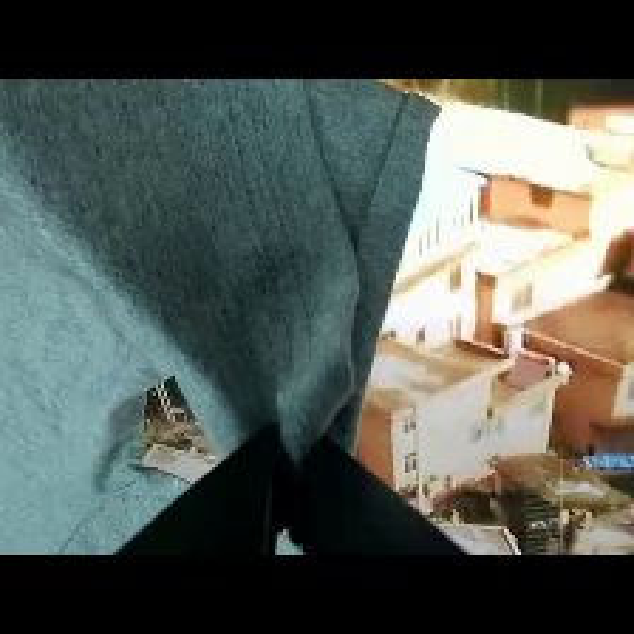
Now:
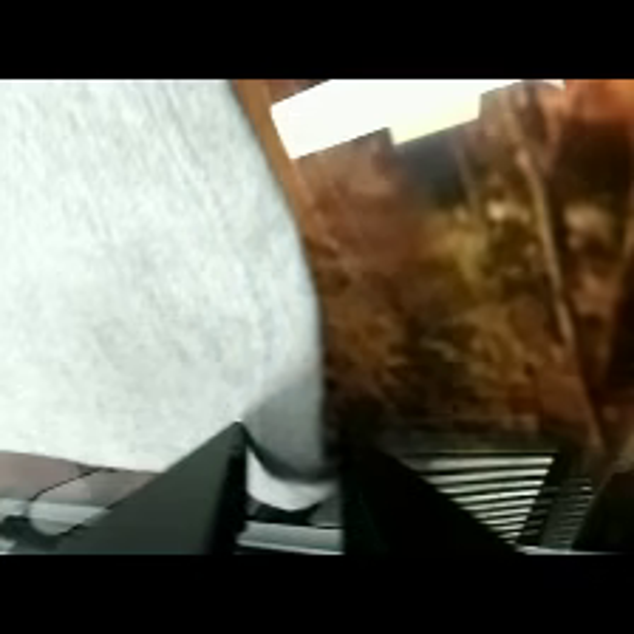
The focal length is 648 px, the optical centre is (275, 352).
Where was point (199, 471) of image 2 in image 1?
on the gripper
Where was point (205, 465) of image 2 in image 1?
on the gripper
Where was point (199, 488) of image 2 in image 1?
on the gripper
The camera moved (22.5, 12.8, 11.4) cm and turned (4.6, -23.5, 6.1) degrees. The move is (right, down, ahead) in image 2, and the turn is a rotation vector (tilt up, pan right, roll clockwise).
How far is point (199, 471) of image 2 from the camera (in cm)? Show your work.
In image 1: it moves with the camera, so can't triangulate
Depth by eye ≈ 15.6 cm
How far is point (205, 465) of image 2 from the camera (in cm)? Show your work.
In image 1: it moves with the camera, so can't triangulate
Depth by eye ≈ 15.9 cm
